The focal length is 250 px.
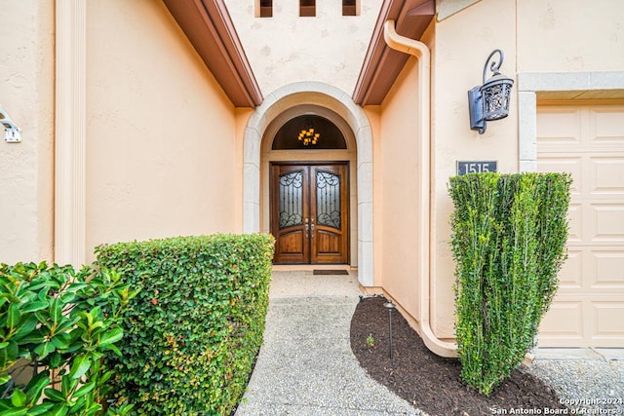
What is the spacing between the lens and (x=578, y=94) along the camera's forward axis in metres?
2.52

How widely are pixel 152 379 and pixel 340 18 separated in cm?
592

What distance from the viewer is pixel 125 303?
136cm

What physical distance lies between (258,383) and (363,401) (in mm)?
908

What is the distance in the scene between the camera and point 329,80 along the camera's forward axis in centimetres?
476

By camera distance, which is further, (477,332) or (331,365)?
(331,365)

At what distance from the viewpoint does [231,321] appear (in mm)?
1837

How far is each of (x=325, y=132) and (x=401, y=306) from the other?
4481 mm

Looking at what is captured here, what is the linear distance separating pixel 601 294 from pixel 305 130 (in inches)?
223

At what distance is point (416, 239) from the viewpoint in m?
2.94

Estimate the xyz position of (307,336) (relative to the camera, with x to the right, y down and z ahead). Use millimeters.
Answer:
(-52, 1511, 2957)

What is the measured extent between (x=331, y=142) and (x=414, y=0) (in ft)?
13.2

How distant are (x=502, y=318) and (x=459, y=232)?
0.70 m

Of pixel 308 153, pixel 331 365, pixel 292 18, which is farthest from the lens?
pixel 308 153

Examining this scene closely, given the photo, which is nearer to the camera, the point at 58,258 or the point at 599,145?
the point at 58,258

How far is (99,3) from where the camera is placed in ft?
5.77

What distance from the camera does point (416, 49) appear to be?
2.67 metres

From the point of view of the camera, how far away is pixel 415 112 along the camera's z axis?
2.97 meters

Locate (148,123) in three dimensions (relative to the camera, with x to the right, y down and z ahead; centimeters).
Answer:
(-144, -75, 221)

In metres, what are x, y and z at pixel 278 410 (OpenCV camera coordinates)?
(-0.26, 1.57, 1.95)

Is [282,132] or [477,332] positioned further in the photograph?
[282,132]

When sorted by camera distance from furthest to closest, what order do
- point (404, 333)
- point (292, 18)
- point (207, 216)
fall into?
point (292, 18) > point (207, 216) > point (404, 333)

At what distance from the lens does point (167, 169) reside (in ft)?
8.15
